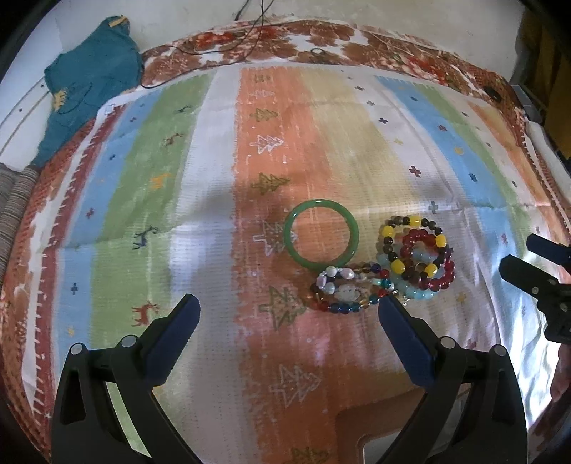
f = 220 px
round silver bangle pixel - not visible
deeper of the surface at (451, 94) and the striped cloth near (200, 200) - the surface at (451, 94)
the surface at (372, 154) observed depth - 26.2 cm
